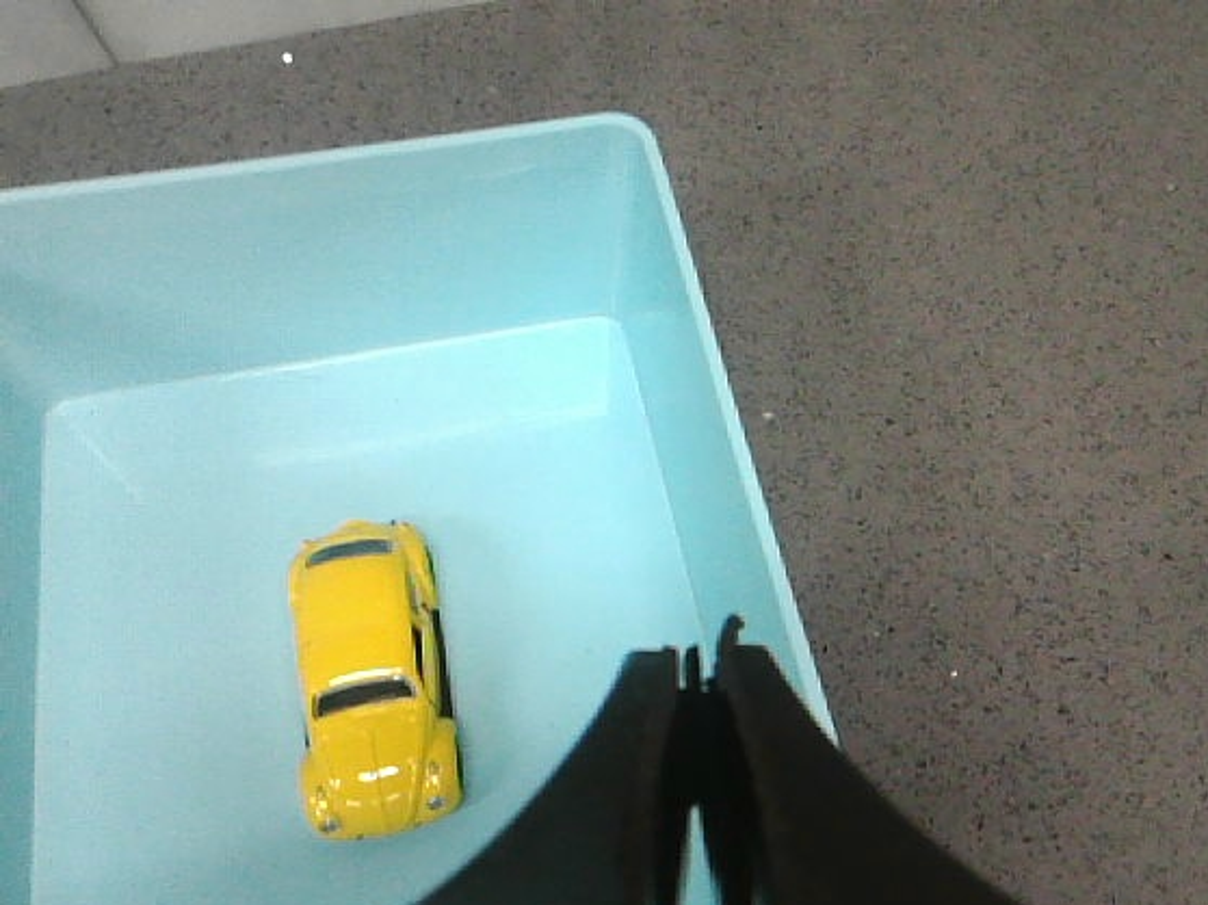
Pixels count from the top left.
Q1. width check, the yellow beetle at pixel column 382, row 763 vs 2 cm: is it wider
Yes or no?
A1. Yes

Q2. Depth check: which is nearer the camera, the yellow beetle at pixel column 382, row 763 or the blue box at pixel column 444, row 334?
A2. yellow beetle

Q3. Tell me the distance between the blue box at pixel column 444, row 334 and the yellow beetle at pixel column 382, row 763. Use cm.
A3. 17.9

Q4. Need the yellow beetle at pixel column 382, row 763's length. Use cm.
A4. 10.2

